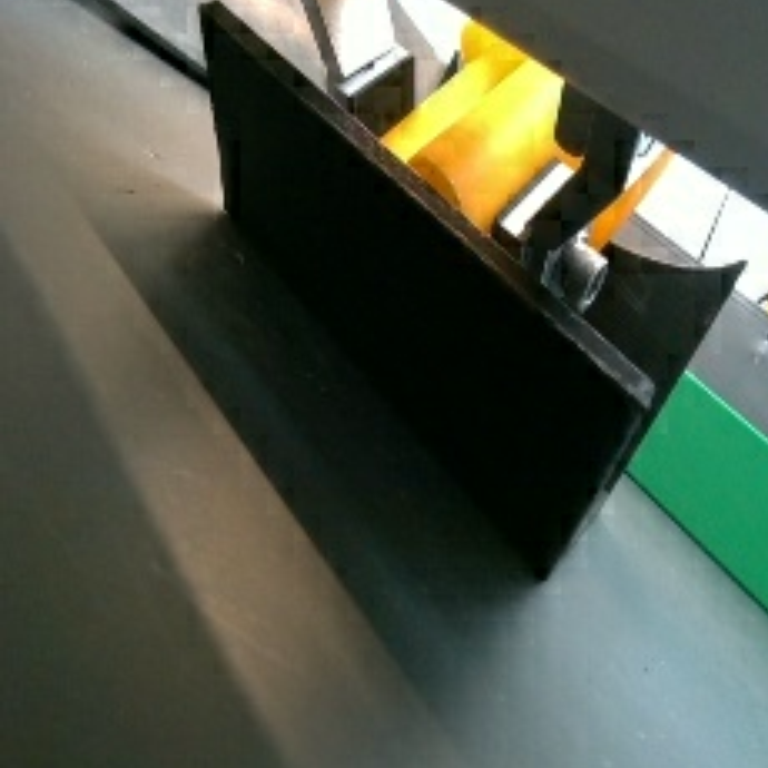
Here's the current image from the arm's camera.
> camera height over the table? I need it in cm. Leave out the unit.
3.9
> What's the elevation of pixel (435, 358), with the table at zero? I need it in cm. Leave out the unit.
1.7
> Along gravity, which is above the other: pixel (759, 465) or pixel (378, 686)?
pixel (759, 465)
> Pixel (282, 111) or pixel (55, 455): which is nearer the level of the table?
pixel (55, 455)
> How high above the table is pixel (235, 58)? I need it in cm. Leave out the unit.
3.2
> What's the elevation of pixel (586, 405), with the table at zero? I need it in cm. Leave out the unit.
3.0
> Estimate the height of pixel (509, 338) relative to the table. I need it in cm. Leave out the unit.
2.9
